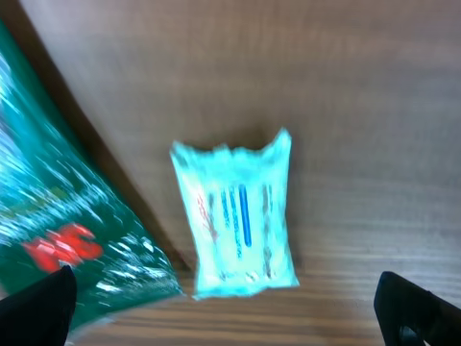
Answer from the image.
The forward distance from the fingertips along the tool axis to the teal packet at <231, 181> is 0.105m.
To reach the green packet at <29, 205>, the hand has to go left.
The along-axis distance from the fingertips to the green packet at <29, 205> works out to 0.113m.
